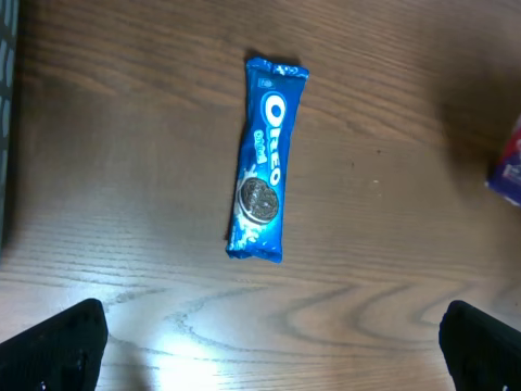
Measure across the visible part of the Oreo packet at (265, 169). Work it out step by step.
Actual span: about 19.3 cm
Endpoints: (256, 256), (277, 64)
Span in the image = sqrt((277 - 256)^2 + (256 - 64)^2) = 193 px
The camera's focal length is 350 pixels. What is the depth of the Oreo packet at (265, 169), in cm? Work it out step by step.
Distance from the camera = focal length * actual span / span in the image = 350 * 19.3 / 193 = 35.0 cm
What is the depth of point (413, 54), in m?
0.420
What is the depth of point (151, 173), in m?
0.338
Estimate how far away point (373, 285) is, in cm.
43.4
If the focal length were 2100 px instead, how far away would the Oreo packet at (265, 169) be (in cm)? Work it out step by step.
Distance from the camera = focal length * actual span / span in the image = 2100 * 19.3 / 193 = 210.0 cm
